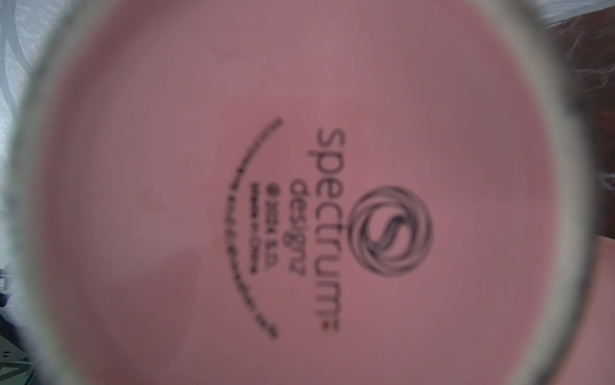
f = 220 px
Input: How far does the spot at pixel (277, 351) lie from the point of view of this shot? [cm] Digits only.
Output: 8.1
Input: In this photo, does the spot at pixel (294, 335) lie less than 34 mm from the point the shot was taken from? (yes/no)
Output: no
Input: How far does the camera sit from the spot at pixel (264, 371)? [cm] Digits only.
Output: 8.1
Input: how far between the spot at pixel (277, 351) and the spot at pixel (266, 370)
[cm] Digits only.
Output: 0.8
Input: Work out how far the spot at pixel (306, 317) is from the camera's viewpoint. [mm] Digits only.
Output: 80
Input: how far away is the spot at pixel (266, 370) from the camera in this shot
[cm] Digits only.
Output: 8.1
